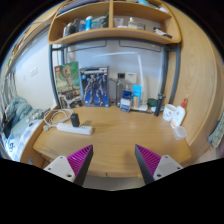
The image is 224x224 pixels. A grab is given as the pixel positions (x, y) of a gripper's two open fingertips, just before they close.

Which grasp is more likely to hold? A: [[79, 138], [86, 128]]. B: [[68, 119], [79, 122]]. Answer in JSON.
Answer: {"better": "B", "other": "off_balance"}

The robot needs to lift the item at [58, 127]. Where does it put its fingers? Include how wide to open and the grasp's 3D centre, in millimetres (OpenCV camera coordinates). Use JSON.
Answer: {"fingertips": [[67, 120], [80, 121]], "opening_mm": 81, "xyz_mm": [-200, 49, 421]}

